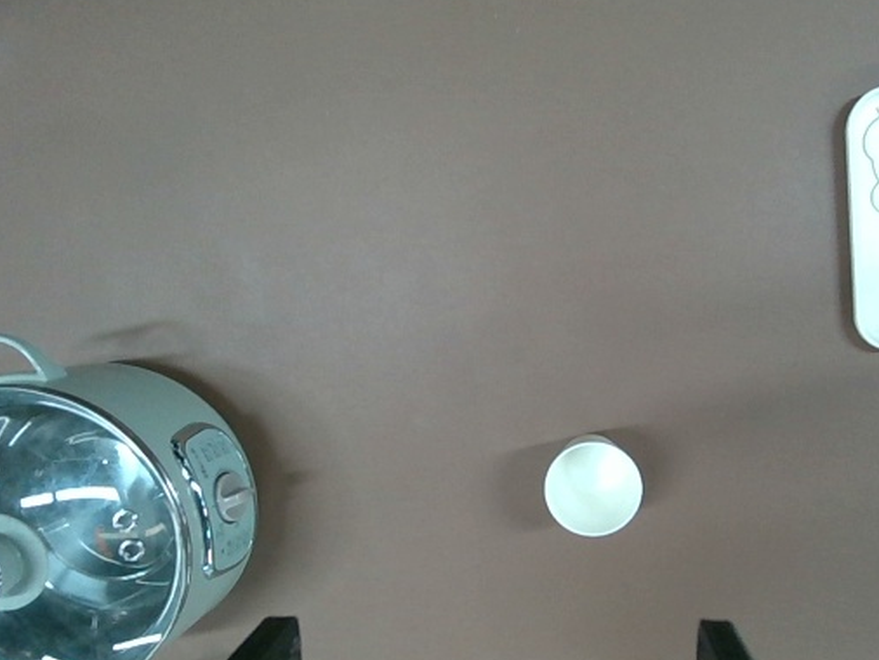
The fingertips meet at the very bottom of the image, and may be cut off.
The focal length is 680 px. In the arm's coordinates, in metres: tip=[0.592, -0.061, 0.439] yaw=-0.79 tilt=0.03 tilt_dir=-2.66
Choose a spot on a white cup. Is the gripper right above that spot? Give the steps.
White cup: at (594, 481)
Going straight down, the gripper lands at: (533, 413)
Gap right in the picture ≈ 0.051 m
Gap up in the picture ≈ -0.052 m
Picture right, in the arm's axes = (cos(yaw), sin(yaw)) = (cos(-0.79), sin(-0.79)) = (0.704, -0.710)
Picture up, in the arm's axes = (-sin(yaw), cos(yaw)) = (0.710, 0.704)
Move = gap right × picture right + gap up × picture up = 0.051 × (0.704, -0.710) + (-0.052) × (0.710, 0.704) = (-0.001, -0.073) m
New position = tip + move = (0.592, -0.061) + (-0.001, -0.073) = (0.591, -0.134) m
Distance to move = √((-0.001)² + (-0.073)²) = 0.073 m
Lined up (within 0.02 m)? 0.073 ≥ 0.02, so no
